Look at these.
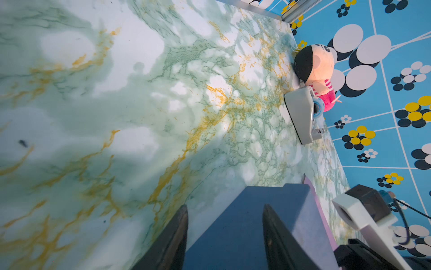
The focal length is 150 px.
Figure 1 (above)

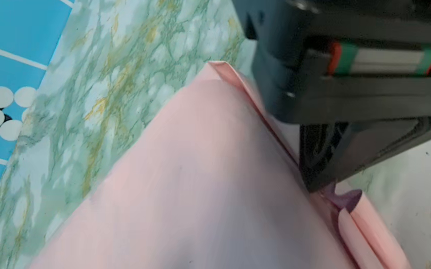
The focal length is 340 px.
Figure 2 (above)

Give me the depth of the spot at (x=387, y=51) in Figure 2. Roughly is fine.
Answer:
About 7cm
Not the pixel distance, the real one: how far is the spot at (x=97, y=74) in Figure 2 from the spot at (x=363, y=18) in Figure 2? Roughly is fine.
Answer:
About 37cm
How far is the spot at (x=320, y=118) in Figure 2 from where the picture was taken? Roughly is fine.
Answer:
About 8cm
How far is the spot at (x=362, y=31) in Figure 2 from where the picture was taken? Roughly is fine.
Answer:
About 6cm
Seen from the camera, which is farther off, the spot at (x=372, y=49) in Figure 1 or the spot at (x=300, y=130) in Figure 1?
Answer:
The spot at (x=372, y=49) in Figure 1
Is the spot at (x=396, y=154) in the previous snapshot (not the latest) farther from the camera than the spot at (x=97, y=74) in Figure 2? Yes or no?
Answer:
Yes
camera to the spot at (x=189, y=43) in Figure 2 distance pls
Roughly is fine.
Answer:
About 31cm
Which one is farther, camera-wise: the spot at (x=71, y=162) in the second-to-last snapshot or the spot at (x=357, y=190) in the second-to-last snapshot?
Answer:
The spot at (x=357, y=190) in the second-to-last snapshot
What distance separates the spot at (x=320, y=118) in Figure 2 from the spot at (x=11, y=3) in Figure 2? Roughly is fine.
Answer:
About 50cm
